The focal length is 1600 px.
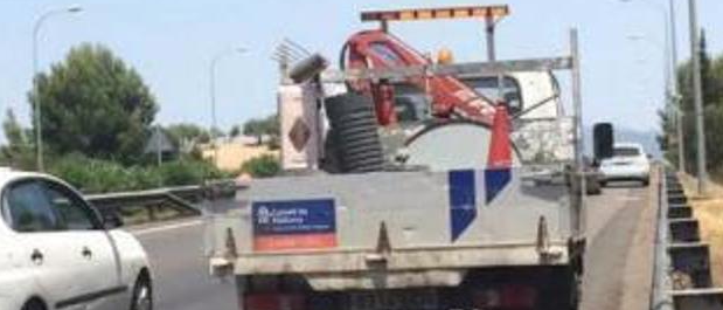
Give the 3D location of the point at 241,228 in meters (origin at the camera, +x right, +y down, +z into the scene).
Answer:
(-0.74, 0.45, 9.78)

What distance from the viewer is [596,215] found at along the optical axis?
34.0 m

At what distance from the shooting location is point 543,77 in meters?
13.3

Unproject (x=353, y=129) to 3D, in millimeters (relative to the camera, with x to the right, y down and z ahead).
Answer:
(-62, -192, 11982)

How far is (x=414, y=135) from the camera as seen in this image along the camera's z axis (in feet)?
43.1

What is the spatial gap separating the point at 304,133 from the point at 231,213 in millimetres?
2747

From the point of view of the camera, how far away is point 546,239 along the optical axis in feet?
30.9

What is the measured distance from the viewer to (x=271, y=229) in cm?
976

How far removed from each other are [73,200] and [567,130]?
155 inches

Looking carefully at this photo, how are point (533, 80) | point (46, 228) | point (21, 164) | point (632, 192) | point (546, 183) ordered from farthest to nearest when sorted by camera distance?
point (21, 164) > point (632, 192) > point (533, 80) > point (46, 228) > point (546, 183)

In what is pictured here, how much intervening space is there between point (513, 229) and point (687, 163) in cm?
7157

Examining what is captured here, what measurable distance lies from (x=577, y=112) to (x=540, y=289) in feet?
8.62

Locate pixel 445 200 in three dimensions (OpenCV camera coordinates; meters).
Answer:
(0.50, 0.27, 9.55)

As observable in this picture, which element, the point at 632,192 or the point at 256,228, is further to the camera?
the point at 632,192

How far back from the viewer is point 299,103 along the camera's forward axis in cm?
1240

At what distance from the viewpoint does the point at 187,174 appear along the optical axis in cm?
5886

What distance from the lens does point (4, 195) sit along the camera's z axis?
10.9 metres

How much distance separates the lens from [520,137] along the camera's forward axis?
13.0m

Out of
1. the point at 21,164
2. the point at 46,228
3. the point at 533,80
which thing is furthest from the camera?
the point at 21,164

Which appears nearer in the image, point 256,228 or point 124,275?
point 256,228

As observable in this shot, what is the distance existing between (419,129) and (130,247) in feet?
8.41

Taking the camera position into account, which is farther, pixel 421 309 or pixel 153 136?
pixel 153 136

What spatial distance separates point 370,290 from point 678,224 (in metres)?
5.96
